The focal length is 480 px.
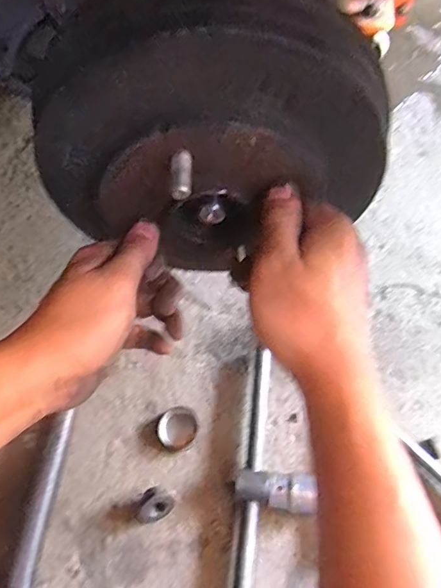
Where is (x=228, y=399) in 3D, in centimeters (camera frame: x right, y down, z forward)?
(1.0, 13.5, 61.7)

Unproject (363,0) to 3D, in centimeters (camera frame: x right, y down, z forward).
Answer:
(24.2, -49.7, 81.6)

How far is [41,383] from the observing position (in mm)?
259

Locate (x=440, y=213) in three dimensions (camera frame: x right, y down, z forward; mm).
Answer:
(337, -123, 738)

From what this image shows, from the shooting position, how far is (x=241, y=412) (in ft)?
1.992

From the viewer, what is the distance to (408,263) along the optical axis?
69.6 centimetres

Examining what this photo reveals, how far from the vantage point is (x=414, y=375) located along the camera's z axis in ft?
2.046

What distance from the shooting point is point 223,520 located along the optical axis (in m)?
0.546

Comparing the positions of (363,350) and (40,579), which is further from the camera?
(40,579)

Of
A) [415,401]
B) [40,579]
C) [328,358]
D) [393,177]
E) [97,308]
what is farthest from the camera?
[393,177]

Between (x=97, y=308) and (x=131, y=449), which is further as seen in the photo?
(x=131, y=449)

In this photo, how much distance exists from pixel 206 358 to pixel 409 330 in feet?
0.913

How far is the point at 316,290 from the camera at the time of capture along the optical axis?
247mm

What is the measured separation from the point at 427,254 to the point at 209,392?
1.233 ft

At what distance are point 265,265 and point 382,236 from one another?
51.9cm

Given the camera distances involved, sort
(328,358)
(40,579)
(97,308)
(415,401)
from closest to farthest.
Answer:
(328,358) < (97,308) < (40,579) < (415,401)

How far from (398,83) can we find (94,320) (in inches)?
31.92

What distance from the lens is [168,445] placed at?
591 millimetres

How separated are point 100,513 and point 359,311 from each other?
441 millimetres

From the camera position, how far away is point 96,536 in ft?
1.799

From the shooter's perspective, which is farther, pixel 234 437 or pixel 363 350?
pixel 234 437

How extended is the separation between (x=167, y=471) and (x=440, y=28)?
938 mm

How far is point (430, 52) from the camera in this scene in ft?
2.924
